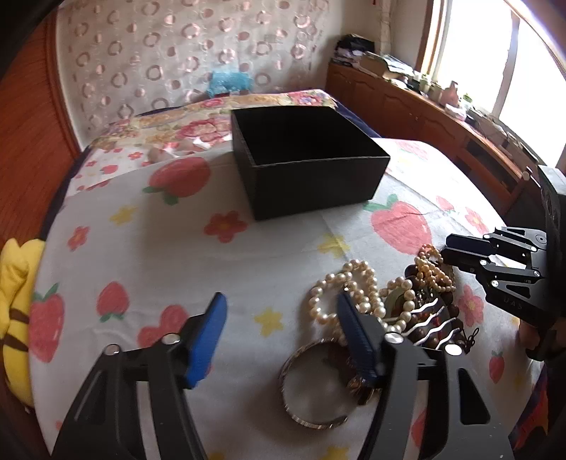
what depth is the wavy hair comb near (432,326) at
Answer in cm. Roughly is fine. Approx. 12 centimeters.
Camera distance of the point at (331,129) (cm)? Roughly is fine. Approx. 24 centimeters.
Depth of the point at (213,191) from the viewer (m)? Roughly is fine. Approx. 0.21 meters.
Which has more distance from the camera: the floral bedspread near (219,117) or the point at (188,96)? The point at (188,96).
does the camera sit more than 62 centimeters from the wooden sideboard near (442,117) Yep.
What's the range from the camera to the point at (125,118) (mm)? Approx. 1319 millimeters.
